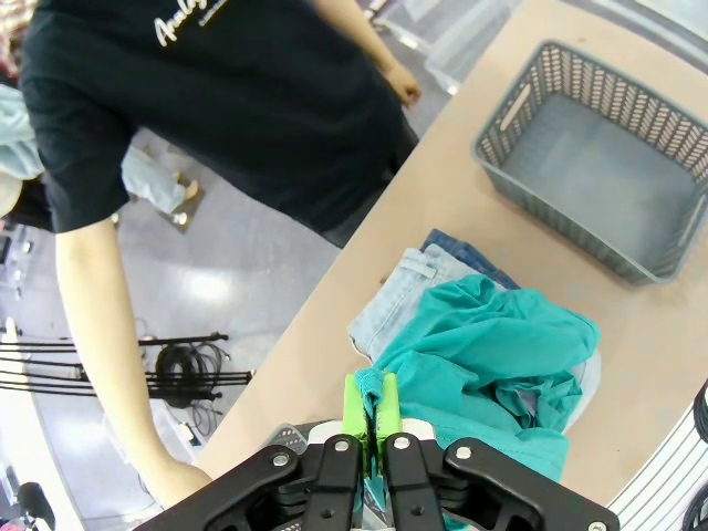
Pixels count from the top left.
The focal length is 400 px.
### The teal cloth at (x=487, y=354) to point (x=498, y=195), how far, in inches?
14.6 inches.

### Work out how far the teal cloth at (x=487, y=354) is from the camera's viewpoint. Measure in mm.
269 millimeters.

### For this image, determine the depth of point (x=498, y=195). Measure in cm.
57.5 centimeters.

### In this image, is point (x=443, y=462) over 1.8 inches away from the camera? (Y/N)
Y.

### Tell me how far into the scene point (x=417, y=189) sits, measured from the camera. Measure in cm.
63.4 centimeters.

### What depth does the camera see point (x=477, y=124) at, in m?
0.605 meters.

